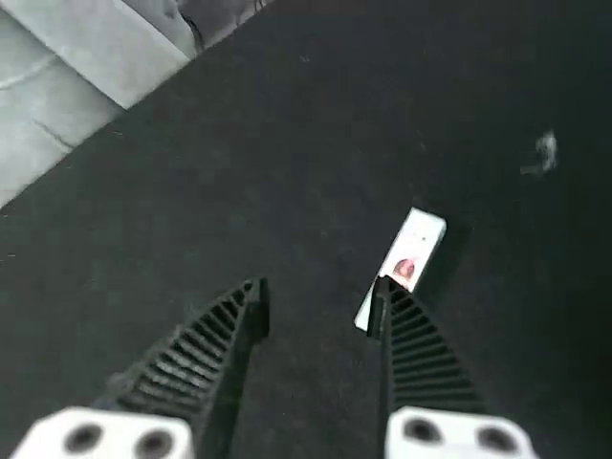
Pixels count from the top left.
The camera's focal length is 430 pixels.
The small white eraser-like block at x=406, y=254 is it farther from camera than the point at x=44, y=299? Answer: Nope.
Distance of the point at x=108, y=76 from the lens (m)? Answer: Its depth is about 0.370 m.
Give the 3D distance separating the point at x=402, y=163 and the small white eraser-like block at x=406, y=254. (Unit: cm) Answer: Approximately 5.2 cm.
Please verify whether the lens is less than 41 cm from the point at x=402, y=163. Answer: Yep.
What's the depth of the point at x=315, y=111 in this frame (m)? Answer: Roughly 0.261 m.
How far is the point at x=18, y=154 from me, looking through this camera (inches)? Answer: That's 14.6 in.
